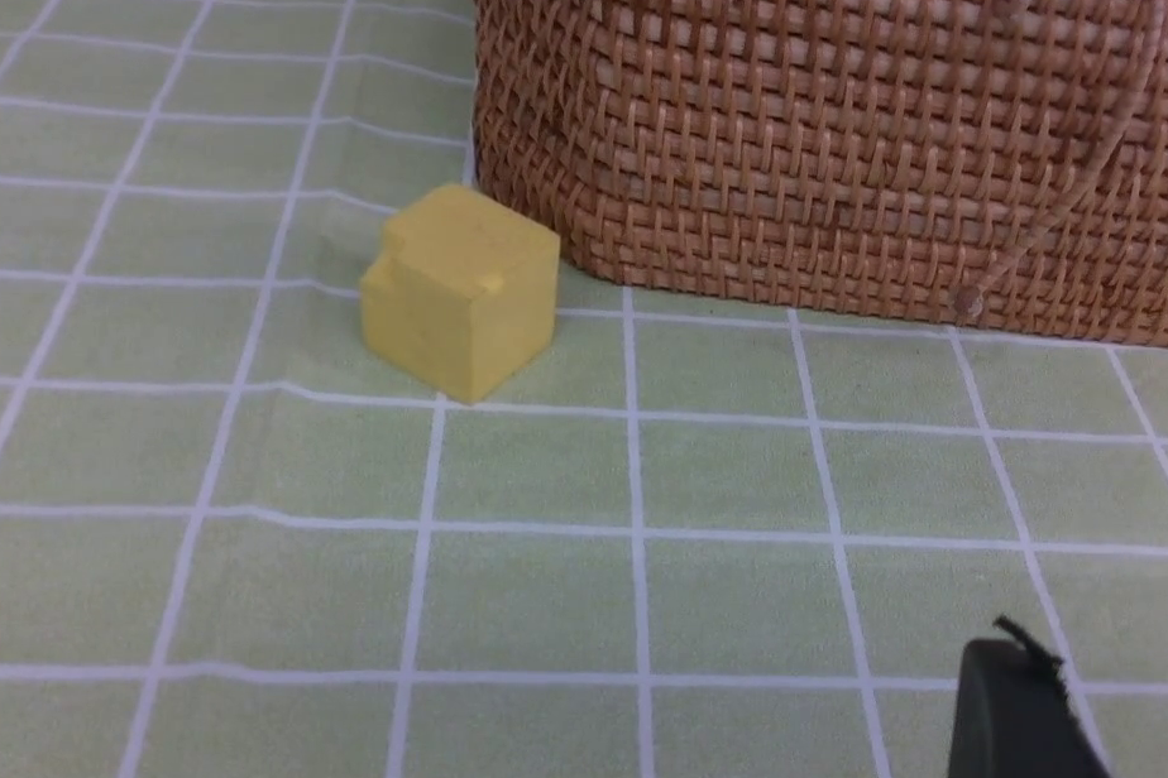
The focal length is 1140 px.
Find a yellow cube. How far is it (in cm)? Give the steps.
Pixel: (455, 287)
Edge pixels: (419, 379), (505, 207)
Size in pixels = √((505 − 419)² + (379 − 207)²) = 192 px
True size ≈ 4.8 cm
Depth = focal length × true size / size in pixels = 1140 × 4.8 / 192 = 28.5 cm
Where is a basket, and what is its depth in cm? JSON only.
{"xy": [1023, 148], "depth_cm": 29.3}
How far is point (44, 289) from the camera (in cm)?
29.1
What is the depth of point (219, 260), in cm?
30.9
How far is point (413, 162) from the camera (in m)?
0.355
